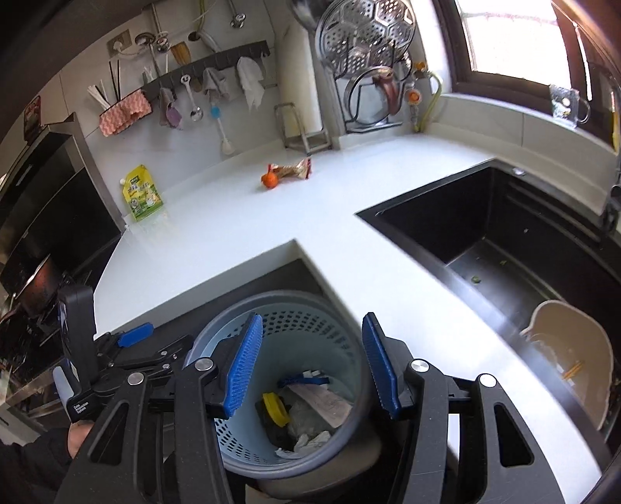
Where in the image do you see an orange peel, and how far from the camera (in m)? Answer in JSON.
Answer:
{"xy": [268, 178], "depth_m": 0.492}

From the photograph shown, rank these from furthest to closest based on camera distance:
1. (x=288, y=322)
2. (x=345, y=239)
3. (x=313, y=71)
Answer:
(x=313, y=71) > (x=288, y=322) > (x=345, y=239)

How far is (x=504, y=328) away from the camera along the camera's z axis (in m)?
0.16

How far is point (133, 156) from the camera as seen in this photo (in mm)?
586

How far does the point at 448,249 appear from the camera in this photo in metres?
0.46

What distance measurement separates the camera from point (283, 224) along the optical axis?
0.37 metres

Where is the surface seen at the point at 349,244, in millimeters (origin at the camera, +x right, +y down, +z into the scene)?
(47, -26, 297)

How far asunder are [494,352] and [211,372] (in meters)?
0.20

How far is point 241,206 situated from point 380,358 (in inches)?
17.86

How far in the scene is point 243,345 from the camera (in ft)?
0.30

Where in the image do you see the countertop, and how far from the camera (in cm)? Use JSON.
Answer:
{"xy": [294, 217], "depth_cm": 38.1}

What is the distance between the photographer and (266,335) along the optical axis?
0.40 meters

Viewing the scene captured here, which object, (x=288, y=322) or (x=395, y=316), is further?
(x=288, y=322)

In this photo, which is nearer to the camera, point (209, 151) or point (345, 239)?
point (345, 239)

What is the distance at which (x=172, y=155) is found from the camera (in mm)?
654

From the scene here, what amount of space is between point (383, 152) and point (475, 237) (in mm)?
313

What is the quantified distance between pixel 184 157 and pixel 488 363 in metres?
0.91

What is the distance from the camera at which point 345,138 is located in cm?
59.9

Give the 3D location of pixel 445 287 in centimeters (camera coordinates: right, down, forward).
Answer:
(13.3, 2.3, 21.1)
